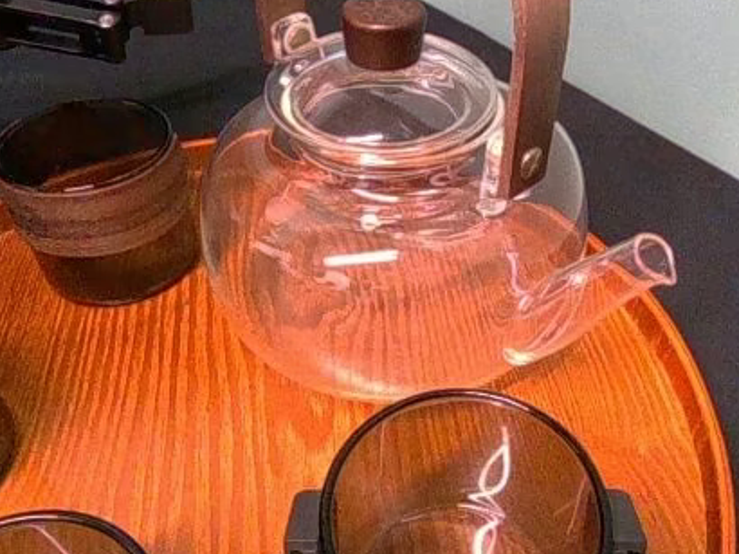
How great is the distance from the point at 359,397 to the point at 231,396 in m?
0.052

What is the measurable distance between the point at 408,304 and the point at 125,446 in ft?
0.372

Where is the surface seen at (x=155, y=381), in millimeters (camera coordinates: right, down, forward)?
(-80, 40, 274)

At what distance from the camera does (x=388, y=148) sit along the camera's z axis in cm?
21.7

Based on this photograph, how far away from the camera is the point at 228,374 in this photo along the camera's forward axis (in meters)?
0.276

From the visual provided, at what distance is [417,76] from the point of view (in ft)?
0.759

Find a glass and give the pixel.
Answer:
[465, 488]

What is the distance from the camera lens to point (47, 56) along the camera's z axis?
0.496 metres

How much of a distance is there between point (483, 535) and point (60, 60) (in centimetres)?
43.3

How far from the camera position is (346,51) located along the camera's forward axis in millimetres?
231

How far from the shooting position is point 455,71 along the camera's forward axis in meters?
0.238

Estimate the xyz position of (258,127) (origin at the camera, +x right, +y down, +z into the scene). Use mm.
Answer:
(-38, -52, 254)

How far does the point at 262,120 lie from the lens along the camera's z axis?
10.05 inches

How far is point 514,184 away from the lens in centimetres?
20.4

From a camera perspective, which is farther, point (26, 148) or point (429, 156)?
point (26, 148)

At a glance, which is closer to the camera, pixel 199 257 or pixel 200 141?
pixel 199 257

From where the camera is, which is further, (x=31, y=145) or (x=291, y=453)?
(x=31, y=145)

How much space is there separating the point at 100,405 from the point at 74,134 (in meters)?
0.122
